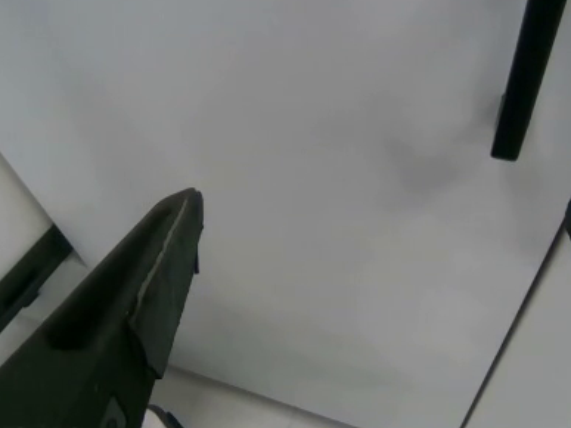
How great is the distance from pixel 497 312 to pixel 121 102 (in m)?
0.272

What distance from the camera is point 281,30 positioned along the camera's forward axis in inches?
8.53

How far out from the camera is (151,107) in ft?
0.966

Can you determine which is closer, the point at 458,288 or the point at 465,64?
the point at 465,64

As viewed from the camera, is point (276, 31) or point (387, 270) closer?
point (276, 31)

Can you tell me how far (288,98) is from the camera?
0.246m

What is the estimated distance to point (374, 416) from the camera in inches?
20.96

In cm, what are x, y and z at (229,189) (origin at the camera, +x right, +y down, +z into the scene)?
(-3.6, -1.7, 32.7)

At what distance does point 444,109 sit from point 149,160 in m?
0.204

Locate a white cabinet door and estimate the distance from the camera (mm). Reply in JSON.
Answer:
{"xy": [323, 130], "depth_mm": 252}

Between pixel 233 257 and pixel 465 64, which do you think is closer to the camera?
pixel 465 64

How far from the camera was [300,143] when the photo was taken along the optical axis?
26.7cm

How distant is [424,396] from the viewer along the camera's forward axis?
17.45 inches

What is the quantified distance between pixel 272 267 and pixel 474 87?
0.225 meters

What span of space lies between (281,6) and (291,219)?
14.8 cm

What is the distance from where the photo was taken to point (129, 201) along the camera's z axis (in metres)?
0.396

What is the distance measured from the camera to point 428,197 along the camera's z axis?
25.8cm

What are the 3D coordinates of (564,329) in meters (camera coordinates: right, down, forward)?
(0.181, 0.075, 0.291)
